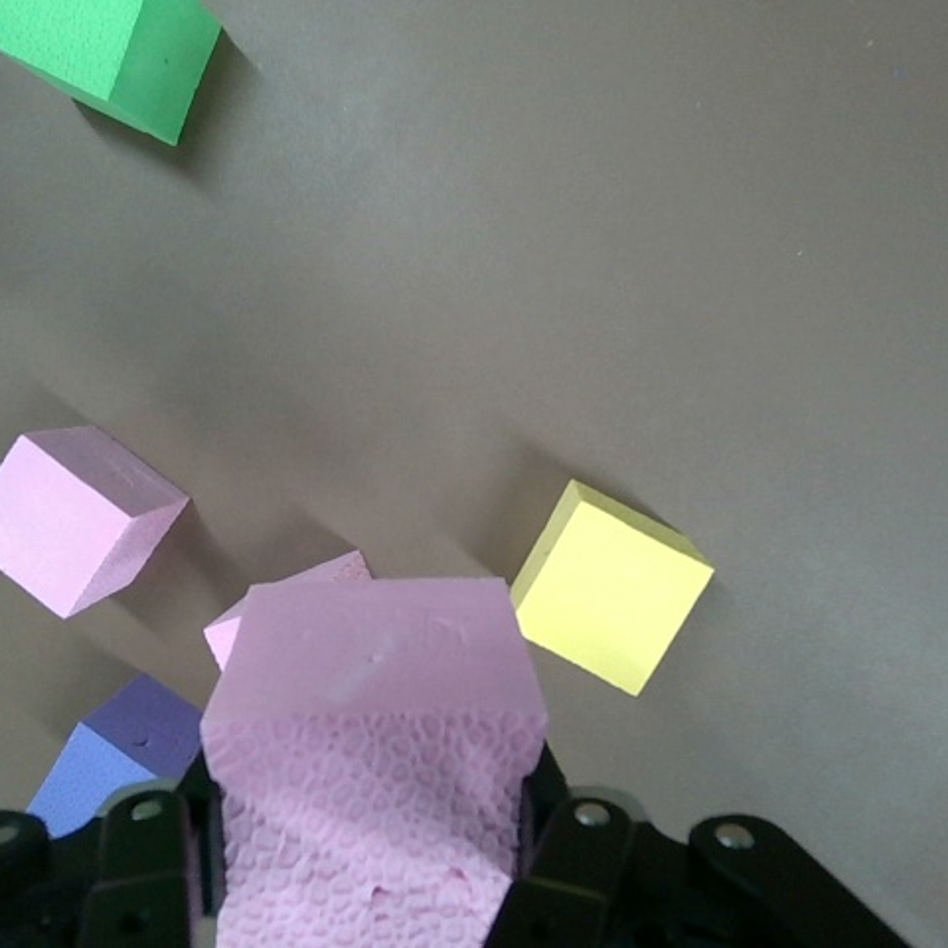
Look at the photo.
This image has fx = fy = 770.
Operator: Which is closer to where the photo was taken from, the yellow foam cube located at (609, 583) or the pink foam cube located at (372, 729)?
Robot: the pink foam cube
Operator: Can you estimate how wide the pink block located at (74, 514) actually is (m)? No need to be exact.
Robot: around 0.08 m
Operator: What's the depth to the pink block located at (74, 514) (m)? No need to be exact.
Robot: around 0.34 m
